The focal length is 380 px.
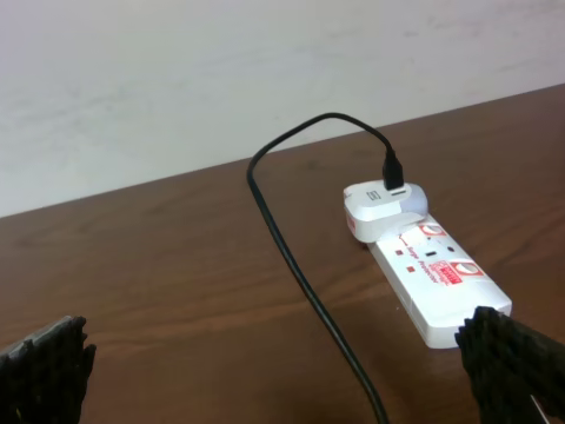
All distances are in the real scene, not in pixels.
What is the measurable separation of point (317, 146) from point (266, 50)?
16.2cm

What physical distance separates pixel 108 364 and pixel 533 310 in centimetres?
33.4

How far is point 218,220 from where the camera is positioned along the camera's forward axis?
0.470 metres

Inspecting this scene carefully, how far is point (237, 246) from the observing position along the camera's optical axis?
418 mm

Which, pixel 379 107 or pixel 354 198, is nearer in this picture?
pixel 354 198

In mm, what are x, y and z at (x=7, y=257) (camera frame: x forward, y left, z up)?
(501, 376, -62)

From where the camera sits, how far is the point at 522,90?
638 mm

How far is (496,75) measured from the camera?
0.620 m

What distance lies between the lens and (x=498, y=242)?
1.160 ft

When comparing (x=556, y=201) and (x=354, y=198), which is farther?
(x=556, y=201)

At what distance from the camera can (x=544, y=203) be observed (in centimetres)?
38.7

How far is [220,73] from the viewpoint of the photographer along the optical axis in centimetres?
55.1

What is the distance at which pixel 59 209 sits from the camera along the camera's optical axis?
0.598 metres

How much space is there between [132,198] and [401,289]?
43.5 centimetres

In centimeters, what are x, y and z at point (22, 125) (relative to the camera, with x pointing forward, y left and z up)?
(53.8, 38.1, 12.7)

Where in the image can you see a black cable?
(303, 277)

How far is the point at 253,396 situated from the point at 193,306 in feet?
0.375

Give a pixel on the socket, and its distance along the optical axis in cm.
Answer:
(427, 265), 30.7 cm
